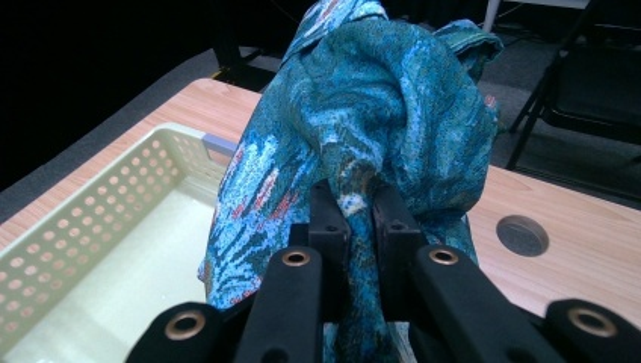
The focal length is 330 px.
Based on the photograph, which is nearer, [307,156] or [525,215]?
[307,156]

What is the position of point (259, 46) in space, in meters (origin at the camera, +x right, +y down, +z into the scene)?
(-0.357, -0.795, 1.928)

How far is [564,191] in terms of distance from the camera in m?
0.371

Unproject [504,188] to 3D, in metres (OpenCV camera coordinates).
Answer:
(0.214, 0.008, 0.380)

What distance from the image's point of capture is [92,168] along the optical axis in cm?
46.0

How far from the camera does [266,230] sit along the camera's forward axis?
0.335 feet

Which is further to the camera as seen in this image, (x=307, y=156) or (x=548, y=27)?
(x=548, y=27)

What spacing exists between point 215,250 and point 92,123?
1.630m

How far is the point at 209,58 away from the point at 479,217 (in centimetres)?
178.6

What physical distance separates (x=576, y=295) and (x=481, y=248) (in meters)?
0.086

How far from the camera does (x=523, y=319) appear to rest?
51mm

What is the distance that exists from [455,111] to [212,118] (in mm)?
462

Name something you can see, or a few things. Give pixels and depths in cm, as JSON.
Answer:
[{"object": "cloth", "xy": [378, 114], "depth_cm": 9.7}]

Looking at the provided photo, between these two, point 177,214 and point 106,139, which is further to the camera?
point 106,139

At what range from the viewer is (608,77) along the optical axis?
85.9 centimetres

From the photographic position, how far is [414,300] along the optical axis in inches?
2.78

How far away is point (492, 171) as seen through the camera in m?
0.397

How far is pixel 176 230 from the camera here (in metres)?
0.376
